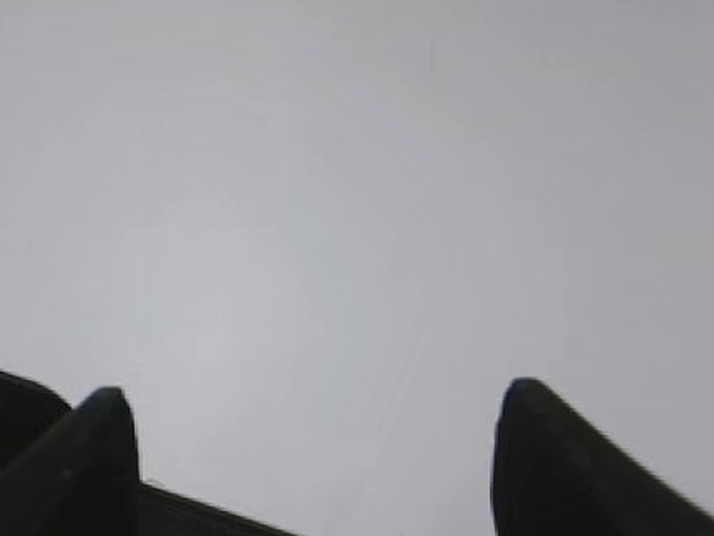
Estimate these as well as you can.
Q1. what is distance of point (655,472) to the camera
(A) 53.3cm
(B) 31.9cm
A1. B

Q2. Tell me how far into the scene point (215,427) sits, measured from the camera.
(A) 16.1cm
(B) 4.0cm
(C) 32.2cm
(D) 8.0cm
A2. C

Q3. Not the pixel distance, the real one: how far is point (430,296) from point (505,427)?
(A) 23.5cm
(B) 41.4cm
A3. A

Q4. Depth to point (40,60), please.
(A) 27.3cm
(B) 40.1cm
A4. B

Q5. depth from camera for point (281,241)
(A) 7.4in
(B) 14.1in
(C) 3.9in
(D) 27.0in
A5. B

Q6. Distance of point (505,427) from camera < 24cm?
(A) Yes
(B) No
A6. A

